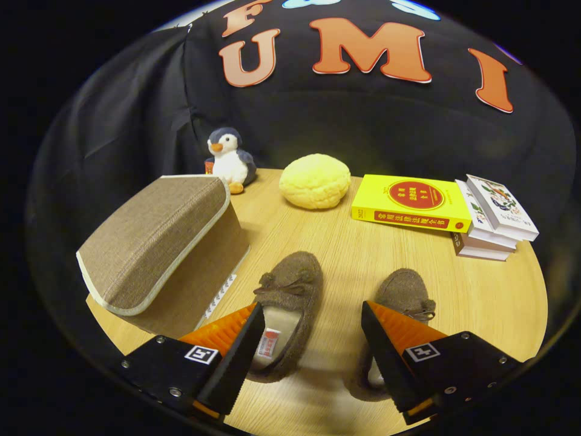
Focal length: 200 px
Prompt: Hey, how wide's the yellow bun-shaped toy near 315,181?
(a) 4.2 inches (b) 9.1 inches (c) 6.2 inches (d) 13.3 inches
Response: c

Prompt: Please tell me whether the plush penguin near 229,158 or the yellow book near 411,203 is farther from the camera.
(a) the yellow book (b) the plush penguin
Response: b

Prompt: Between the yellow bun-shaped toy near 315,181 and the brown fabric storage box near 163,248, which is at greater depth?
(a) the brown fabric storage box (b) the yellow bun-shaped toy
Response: b

